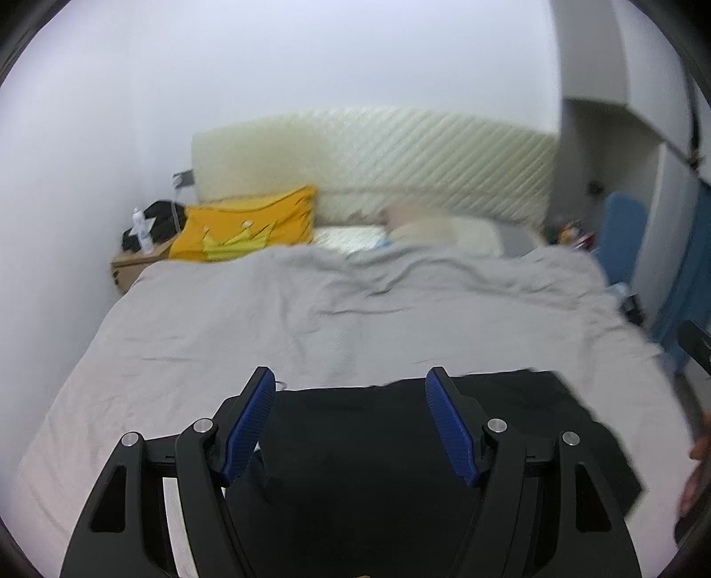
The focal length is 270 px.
est. distance point (x=156, y=142) to point (x=302, y=95) (centimetres)	84
deeper of the black fabric garment at (x=400, y=467) and point (x=117, y=243)	point (x=117, y=243)
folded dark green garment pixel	Not in view.
camera range to the grey-sheeted bed at (x=311, y=319) (centimetres)	62
